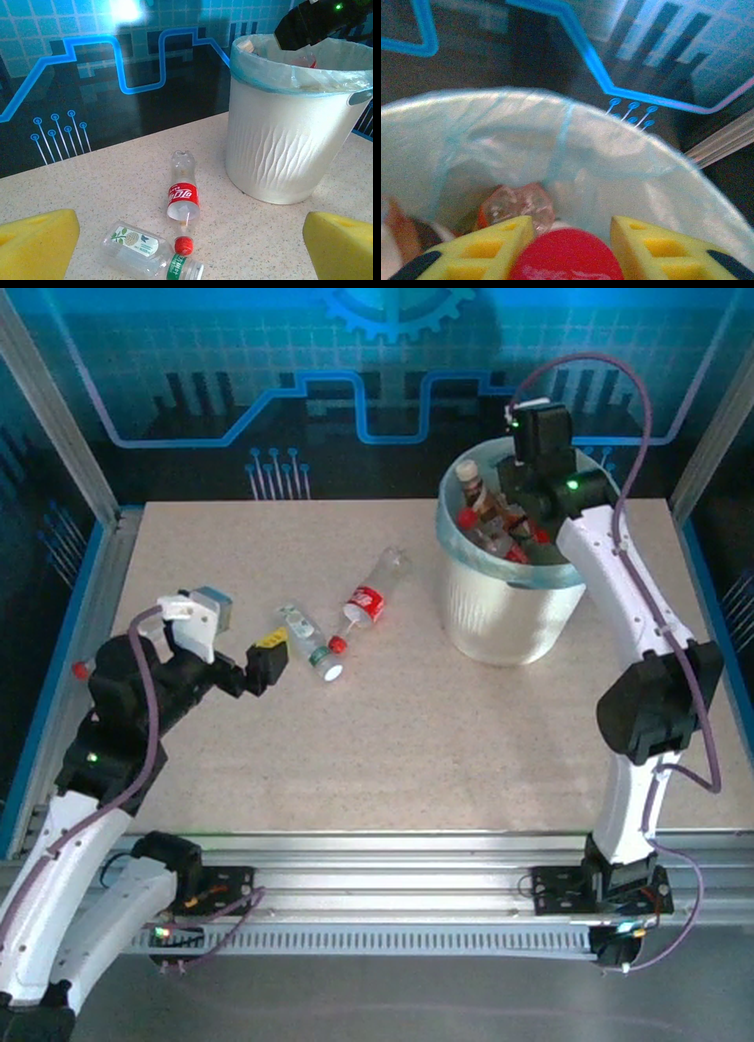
How far are you from the red cap at pixel (567,257)? Measure from the fingertips. In centimetres, please. No need to be exact.
3 centimeters
